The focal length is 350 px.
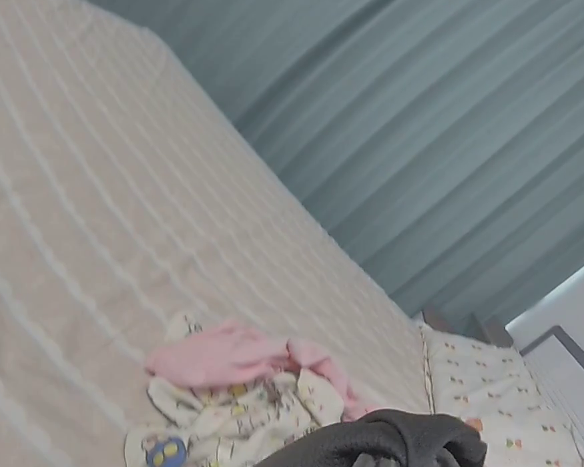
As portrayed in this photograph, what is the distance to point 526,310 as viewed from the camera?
141.2 centimetres

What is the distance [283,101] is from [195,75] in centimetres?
50.9

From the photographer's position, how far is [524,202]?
135.0 cm

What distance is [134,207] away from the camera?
59.0 cm

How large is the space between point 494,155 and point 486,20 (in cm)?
63.8

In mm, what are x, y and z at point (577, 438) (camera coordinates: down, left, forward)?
(567, -746, 623)

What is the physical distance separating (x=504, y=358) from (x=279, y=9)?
6.044 feet

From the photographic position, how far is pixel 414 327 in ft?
4.041

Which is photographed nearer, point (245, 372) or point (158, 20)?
point (245, 372)

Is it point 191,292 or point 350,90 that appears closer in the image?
point 191,292

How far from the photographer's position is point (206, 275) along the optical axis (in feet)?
1.982

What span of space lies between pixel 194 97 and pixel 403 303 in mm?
1275

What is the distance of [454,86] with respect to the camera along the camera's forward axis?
137.4cm

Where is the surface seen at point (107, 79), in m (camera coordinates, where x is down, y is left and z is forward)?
(-0.373, 0.464, 0.819)

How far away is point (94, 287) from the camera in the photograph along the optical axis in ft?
1.385

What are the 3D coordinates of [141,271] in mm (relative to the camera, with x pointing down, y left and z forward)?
(49, 217, 500)

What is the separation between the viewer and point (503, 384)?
87.6cm

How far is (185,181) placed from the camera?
78.3 centimetres

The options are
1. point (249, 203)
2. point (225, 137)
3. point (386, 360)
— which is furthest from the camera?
point (225, 137)

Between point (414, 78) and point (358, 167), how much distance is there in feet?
1.568

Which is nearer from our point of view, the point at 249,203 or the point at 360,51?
the point at 249,203

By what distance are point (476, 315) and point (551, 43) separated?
1.392 m

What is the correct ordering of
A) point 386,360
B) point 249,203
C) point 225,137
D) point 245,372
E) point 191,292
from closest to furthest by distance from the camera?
point 245,372
point 191,292
point 386,360
point 249,203
point 225,137
